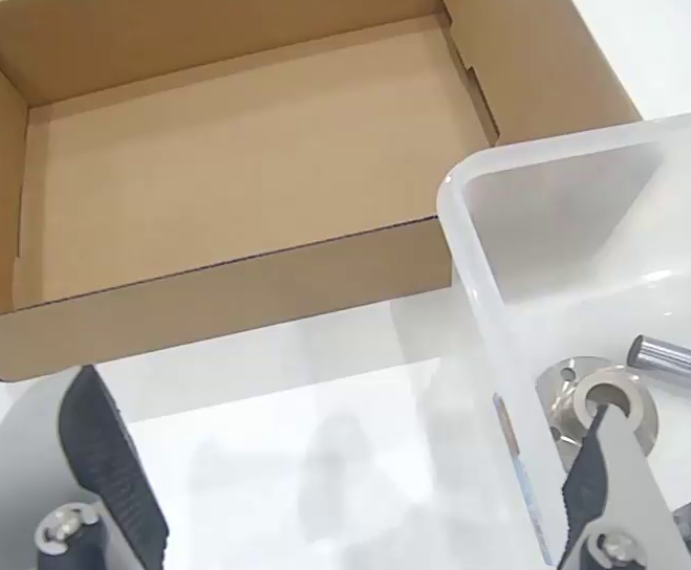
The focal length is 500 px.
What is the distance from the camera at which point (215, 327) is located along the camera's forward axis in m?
0.25

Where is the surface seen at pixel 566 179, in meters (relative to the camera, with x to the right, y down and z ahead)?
(0.077, -0.036, 0.187)

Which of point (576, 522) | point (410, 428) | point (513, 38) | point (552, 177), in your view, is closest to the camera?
point (576, 522)

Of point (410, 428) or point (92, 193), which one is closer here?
point (410, 428)

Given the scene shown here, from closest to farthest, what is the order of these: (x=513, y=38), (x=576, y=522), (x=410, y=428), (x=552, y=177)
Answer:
(x=576, y=522) → (x=552, y=177) → (x=410, y=428) → (x=513, y=38)

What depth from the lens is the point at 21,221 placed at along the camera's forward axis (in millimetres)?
308

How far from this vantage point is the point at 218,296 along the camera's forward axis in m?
0.23

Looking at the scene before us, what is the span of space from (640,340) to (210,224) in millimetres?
228

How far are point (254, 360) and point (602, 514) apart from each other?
0.19 metres

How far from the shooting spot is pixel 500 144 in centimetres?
29.7

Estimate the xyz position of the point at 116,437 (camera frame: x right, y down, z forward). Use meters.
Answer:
(-0.049, 0.032, 0.100)

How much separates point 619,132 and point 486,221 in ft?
0.16

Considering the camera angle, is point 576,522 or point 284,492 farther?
point 284,492

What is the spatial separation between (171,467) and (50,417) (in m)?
0.16

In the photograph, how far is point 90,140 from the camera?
33.3cm

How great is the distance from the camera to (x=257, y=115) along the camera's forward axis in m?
0.33

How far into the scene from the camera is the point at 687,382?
0.23 metres

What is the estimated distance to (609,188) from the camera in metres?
0.20

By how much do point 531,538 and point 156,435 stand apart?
0.18m

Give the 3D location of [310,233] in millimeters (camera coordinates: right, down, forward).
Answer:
(-19, -27, 284)

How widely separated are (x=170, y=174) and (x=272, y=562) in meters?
0.23

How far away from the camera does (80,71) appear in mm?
339

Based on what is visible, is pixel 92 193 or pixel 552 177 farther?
pixel 92 193
